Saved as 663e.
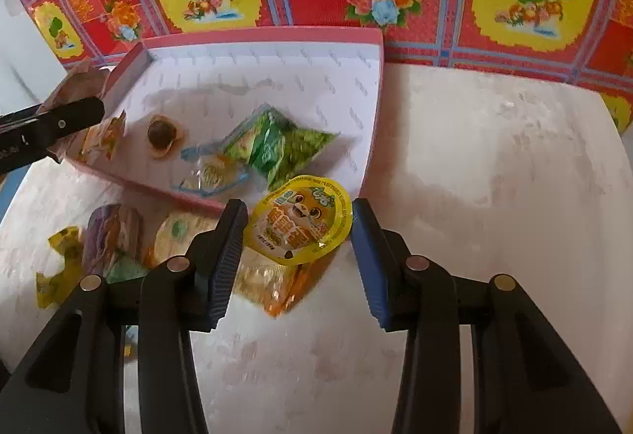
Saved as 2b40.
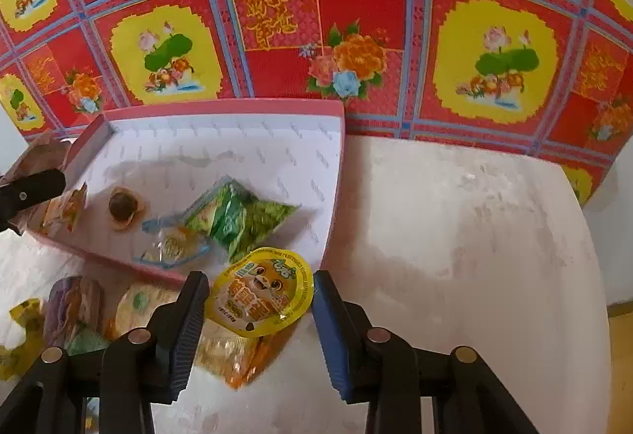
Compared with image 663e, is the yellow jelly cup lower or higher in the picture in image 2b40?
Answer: lower
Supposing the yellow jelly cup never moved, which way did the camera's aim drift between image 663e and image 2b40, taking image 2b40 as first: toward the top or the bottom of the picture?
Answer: the bottom
